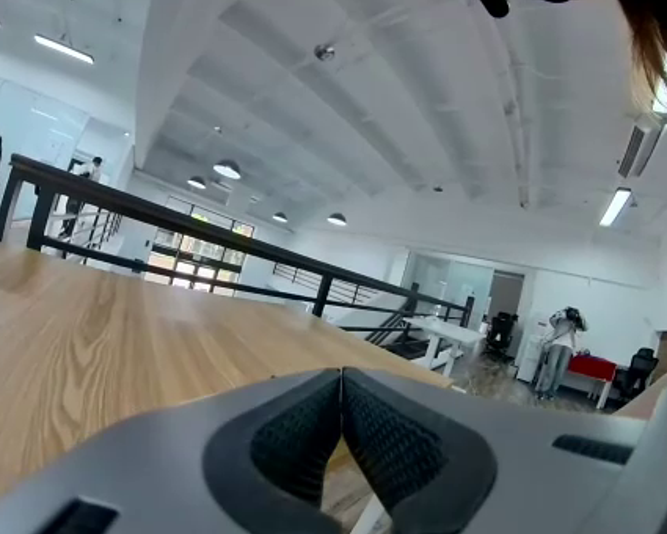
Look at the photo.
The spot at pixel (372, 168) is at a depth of 5.39 metres.
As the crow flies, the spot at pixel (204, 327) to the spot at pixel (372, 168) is 5.59 metres.
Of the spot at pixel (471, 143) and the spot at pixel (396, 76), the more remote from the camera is the spot at pixel (471, 143).
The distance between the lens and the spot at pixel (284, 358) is 0.54 metres.
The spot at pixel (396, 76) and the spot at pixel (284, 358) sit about 3.39 metres from each other.
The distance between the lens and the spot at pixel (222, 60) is 2.89 metres.
